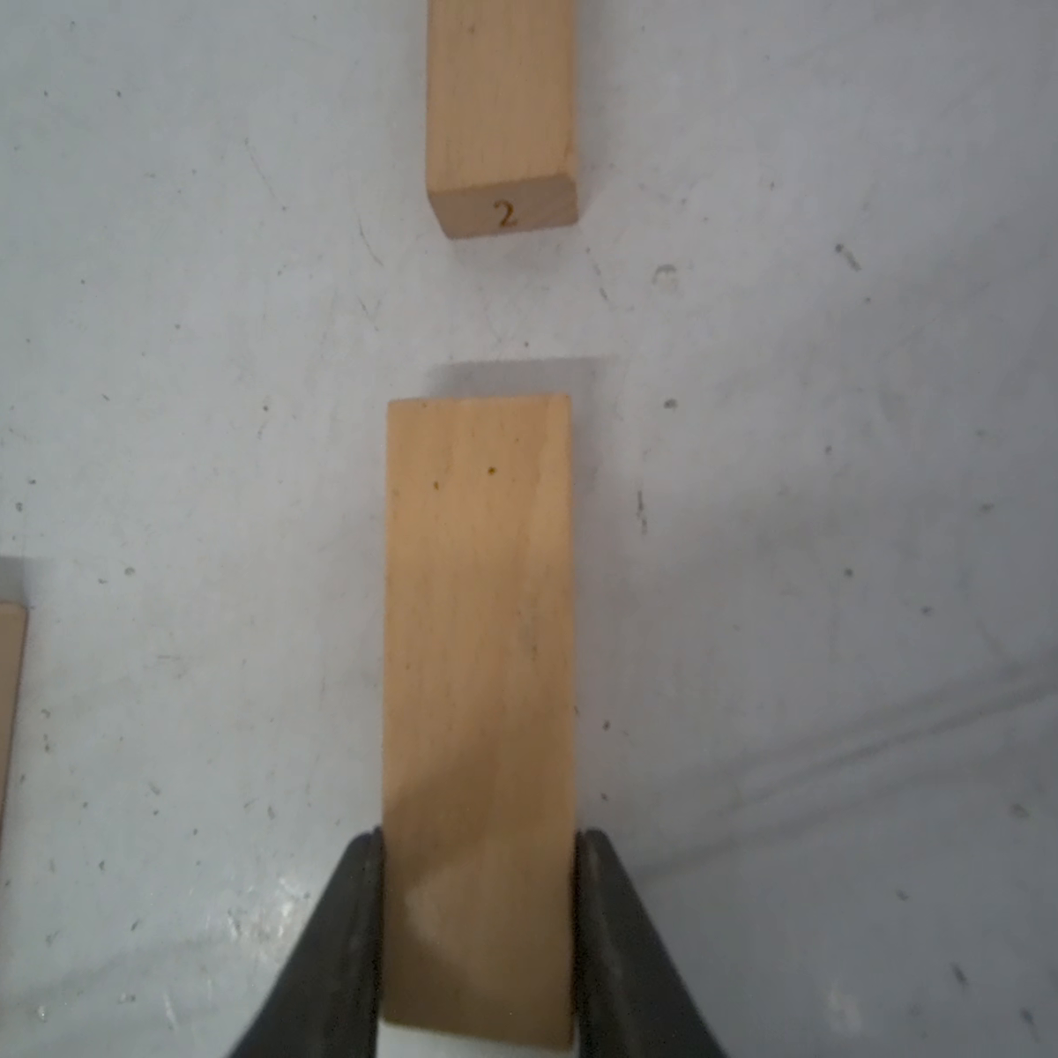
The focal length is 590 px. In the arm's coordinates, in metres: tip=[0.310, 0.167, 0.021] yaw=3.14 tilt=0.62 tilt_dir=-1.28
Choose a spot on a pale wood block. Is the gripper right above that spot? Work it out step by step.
Pale wood block: at (476, 457)
Where the gripper would land: (483, 867)
Offset right in the image ≈ 0.000 m
Offset up in the image ≈ 0.060 m
Image right, in the arm's axes = (cos(yaw), sin(yaw)) = (cos(3.14), sin(3.14)) = (-1.000, 0.002)
Image up, in the arm's axes = (-sin(yaw), cos(yaw)) = (-0.002, -1.000)
Move = offset right * image right + offset up * image up = 0.000 * (-1.000, 0.002) + 0.060 * (-0.002, -1.000) = (0.000, -0.060) m
Goal = tip + move = (0.310, 0.167) + (0.000, -0.060) = (0.310, 0.107) m
Length of the move = sqrt(0.000^2 + (-0.060)^2) = 0.060 m
Lined up (within 0.02 m)? 0.060 >= 0.02, so no
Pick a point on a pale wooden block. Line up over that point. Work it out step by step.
Pale wooden block: at (499, 46)
Where the gripper would land: (483, 867)
Offset right in the image ≈ 0.005 m
Offset up in the image ≈ 0.123 m
Image right, in the arm's axes = (cos(yaw), sin(yaw)) = (cos(3.14), sin(3.14)) = (-1.000, 0.002)
Image up, in the arm's axes = (-sin(yaw), cos(yaw)) = (-0.002, -1.000)
Move = offset right * image right + offset up * image up = 0.005 * (-1.000, 0.002) + 0.123 * (-0.002, -1.000) = (-0.005, -0.123) m
Goal = tip + move = (0.310, 0.167) + (-0.005, -0.123) = (0.305, 0.044) m
Length of the move = sqrt((-0.005)^2 + (-0.123)^2) = 0.123 m
Lined up before the move (within 0.02 m)? 0.123 >= 0.02, so no
